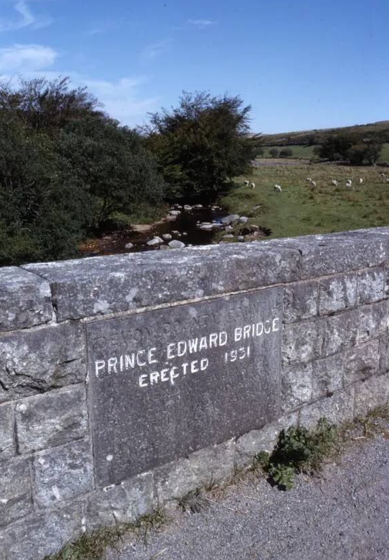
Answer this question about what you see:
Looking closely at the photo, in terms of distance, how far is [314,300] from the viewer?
10.6 feet

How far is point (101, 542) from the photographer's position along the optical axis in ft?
7.99

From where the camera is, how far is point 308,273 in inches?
125

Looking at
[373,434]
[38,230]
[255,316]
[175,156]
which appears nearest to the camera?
[255,316]

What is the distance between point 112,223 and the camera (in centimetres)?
1666

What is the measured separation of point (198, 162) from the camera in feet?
75.3

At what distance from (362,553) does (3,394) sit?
1731 mm

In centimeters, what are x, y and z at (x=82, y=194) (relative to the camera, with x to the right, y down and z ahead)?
(-288, -220, 1401)

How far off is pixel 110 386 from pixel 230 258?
90 cm

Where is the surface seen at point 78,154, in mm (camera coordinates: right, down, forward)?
(-3252, -3540, 15349)

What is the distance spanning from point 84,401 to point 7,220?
32.4 ft

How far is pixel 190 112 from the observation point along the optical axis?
2662 cm

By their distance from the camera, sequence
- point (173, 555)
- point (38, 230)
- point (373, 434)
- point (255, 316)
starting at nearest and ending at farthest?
1. point (173, 555)
2. point (255, 316)
3. point (373, 434)
4. point (38, 230)

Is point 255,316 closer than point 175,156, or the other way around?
point 255,316

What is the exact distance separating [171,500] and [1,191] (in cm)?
987

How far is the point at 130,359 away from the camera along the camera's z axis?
2.46 metres

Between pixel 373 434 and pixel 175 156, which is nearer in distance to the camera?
pixel 373 434

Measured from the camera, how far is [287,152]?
3183 centimetres

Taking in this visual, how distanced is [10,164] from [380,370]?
32.6 feet

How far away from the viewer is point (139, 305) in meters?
2.47

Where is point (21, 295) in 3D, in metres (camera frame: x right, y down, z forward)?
(-0.67, 0.06, 2.12)

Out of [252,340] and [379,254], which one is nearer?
[252,340]

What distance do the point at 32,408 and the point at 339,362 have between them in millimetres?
2028
